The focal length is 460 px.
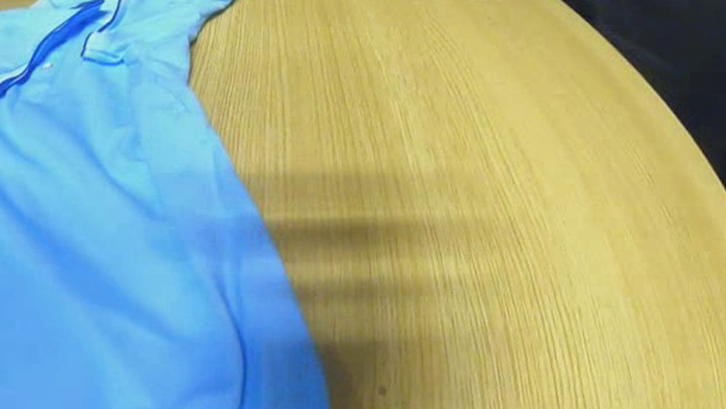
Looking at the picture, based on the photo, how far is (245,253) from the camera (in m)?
0.196

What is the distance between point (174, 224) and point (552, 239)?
0.649 feet

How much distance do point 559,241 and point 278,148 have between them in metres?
0.168

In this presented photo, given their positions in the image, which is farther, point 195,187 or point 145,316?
point 195,187

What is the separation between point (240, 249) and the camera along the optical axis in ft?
0.646

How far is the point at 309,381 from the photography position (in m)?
0.163

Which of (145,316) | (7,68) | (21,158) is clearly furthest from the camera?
(7,68)

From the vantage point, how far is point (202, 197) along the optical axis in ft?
0.696

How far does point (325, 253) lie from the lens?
20.9cm

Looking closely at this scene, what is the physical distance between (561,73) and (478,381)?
309 mm

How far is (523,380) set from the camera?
0.590 ft

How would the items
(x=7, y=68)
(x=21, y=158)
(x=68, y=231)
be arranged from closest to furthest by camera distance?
(x=68, y=231) → (x=21, y=158) → (x=7, y=68)

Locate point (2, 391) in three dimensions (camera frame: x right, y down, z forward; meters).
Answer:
(-0.150, 0.090, 0.130)

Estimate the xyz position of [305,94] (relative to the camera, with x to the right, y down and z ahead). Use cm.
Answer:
(-3.5, -8.2, 28.9)

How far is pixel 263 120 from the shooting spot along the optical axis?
0.879 feet

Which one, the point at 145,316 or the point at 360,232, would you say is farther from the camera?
the point at 360,232

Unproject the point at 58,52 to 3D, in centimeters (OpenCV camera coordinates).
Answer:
(-24.3, -15.7, 29.7)

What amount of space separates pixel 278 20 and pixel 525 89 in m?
0.214

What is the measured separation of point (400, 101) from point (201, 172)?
14.4cm

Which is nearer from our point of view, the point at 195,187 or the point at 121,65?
the point at 195,187

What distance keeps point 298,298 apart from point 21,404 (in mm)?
135

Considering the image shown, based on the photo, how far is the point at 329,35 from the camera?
34.7cm

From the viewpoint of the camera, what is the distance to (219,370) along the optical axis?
0.157 m
